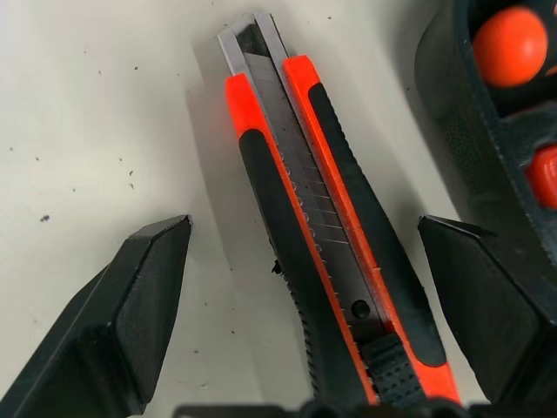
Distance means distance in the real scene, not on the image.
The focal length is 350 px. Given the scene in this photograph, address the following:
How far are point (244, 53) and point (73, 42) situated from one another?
0.05 m

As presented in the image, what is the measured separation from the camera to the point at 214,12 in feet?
0.36

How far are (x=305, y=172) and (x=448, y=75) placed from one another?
0.155 feet

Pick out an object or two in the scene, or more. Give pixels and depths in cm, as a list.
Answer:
- utility knife (326,252): 9.3 cm

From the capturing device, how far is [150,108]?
0.10 m

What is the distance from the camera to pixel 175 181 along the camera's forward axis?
0.335 ft

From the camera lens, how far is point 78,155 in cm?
10.1

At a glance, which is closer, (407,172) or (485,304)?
(485,304)

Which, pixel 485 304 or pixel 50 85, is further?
pixel 50 85

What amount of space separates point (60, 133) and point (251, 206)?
0.06 m

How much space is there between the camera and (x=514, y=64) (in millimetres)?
96

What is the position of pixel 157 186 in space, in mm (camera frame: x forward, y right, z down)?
(102, -36, -7)

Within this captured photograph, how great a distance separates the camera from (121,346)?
0.06 m

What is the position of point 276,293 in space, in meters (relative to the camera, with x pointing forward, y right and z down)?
(0.099, 0.000, 0.024)

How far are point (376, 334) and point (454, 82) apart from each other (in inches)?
2.78

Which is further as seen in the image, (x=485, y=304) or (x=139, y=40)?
(x=139, y=40)

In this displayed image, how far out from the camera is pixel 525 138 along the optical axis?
0.298 ft

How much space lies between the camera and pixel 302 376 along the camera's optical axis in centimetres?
9.7
